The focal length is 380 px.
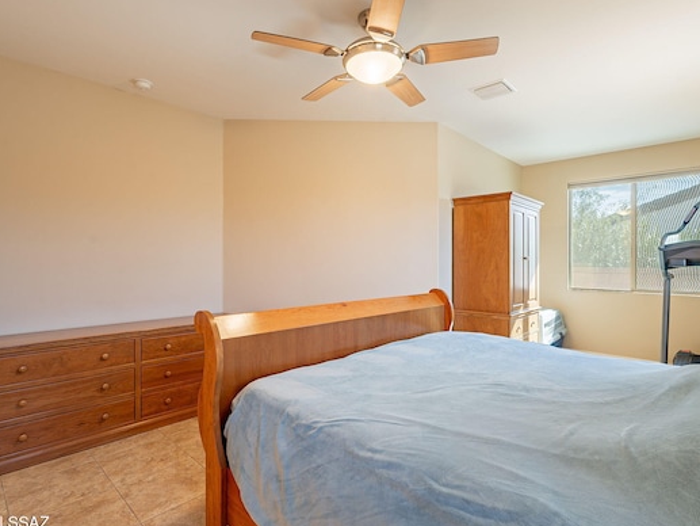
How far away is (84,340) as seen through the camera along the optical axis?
262 cm

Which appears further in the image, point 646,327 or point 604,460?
point 646,327

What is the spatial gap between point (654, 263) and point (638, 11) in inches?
135

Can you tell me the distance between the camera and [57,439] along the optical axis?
2519 mm

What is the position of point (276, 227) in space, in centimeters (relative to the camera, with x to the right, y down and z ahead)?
(-72, -36, 381)

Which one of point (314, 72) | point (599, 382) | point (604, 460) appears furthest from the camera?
point (314, 72)

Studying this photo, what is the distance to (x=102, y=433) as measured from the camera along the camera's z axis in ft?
8.77

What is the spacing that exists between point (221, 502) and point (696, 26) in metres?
3.54

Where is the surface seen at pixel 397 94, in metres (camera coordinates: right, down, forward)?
(0.31, -1.10, 2.46)

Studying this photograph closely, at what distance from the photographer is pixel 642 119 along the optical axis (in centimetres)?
360

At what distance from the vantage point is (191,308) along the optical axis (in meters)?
3.62

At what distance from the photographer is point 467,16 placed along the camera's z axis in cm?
212

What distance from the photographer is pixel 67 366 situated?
2.55 m

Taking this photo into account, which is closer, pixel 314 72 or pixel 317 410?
pixel 317 410

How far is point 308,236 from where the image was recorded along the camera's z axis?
3820 mm

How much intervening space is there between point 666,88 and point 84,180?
15.3 feet

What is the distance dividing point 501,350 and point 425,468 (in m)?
1.32

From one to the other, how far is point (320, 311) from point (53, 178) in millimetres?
2341

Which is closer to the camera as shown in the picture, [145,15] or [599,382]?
[599,382]

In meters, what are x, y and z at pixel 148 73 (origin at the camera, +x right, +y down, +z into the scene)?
(-1.50, -1.41, 2.88)

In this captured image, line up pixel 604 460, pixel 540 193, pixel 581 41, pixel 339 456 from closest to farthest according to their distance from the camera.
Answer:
pixel 604 460 < pixel 339 456 < pixel 581 41 < pixel 540 193

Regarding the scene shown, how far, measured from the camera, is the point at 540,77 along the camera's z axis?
2821 millimetres

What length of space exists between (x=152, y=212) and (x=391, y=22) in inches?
102
